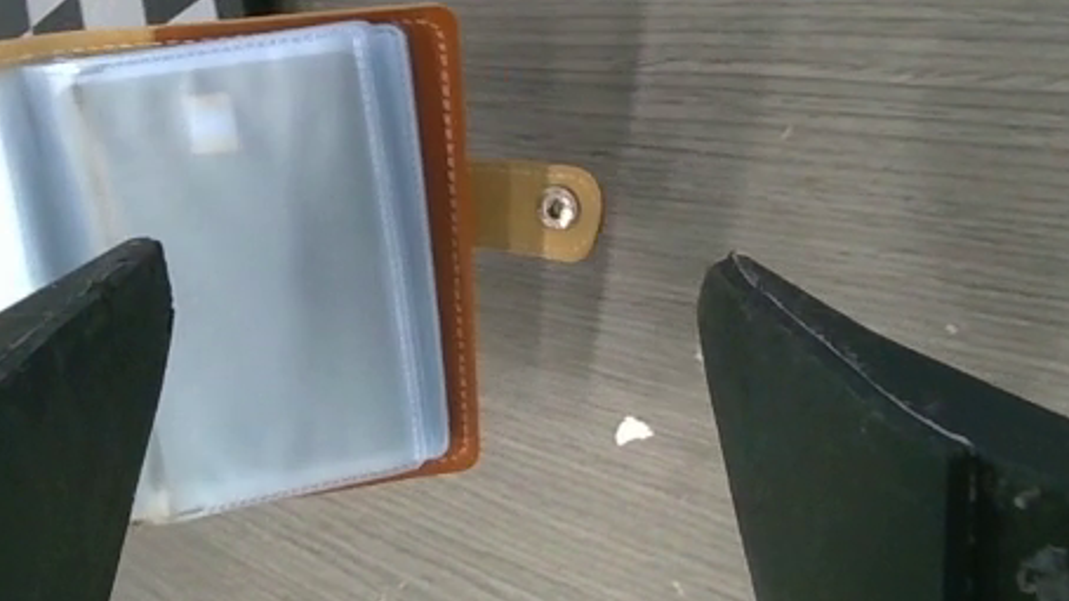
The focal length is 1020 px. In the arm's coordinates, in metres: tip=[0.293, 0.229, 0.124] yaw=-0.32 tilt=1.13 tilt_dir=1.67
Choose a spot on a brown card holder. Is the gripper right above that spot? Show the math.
Brown card holder: pixel (519, 206)
Where the gripper would land: (751, 271)
Error right in the picture ~ -0.023 m
Error up in the picture ~ 0.013 m
Picture right, in the arm's axes = (cos(yaw), sin(yaw)) = (cos(-0.32), sin(-0.32)) = (0.949, -0.315)
Picture up, in the arm's axes = (-sin(yaw), cos(yaw)) = (0.315, 0.949)
Move = error right * picture right + error up * picture up = -0.023 * (0.949, -0.315) + 0.013 * (0.315, 0.949) = (-0.018, 0.020) m
Target = tip + move = (0.293, 0.229) + (-0.018, 0.020) = (0.275, 0.249) m
Length of the move = sqrt((-0.018)**2 + 0.020**2) = 0.027 m
Lined up (within 0.02 m)? 0.027 >= 0.02, so no
